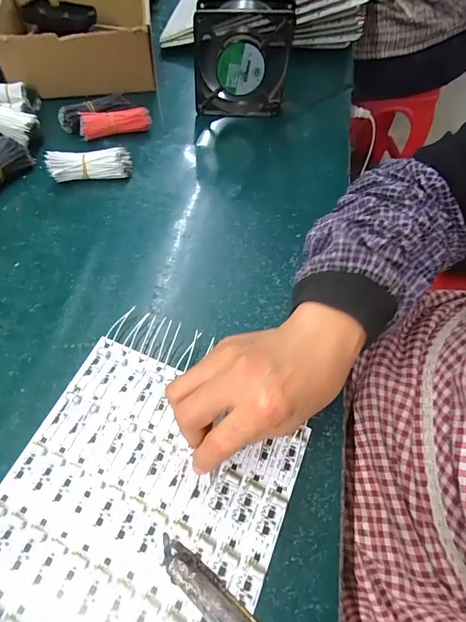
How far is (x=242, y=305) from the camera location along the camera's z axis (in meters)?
0.35

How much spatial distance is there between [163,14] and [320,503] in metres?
0.96

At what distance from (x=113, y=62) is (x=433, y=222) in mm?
503

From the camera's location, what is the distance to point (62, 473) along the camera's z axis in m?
0.26

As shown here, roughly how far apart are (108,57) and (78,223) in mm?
295

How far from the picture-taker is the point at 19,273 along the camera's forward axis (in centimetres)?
36.8

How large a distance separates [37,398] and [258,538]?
0.20m

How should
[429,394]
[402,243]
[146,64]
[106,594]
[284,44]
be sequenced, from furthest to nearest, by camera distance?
[146,64]
[284,44]
[429,394]
[402,243]
[106,594]

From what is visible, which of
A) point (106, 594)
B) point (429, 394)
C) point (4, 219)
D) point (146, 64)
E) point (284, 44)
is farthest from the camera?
point (146, 64)

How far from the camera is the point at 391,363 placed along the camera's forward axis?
370 mm

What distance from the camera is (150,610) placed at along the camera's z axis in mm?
217

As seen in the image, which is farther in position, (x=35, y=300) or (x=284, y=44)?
(x=284, y=44)

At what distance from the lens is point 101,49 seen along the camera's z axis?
20.04 inches

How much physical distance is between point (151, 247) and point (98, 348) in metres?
0.13

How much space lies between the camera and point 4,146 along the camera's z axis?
1.434 ft

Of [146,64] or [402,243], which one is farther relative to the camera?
[146,64]

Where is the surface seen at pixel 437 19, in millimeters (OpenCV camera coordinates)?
(466, -671, 927)

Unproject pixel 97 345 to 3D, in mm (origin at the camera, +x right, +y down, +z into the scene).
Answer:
(-123, 31, 315)

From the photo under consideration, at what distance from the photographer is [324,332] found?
0.25m

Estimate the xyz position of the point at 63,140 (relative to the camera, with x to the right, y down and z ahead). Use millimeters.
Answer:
(-245, -244, 505)

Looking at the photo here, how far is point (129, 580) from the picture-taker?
225 mm

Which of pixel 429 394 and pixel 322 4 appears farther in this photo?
pixel 322 4

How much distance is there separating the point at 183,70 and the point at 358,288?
0.54 meters
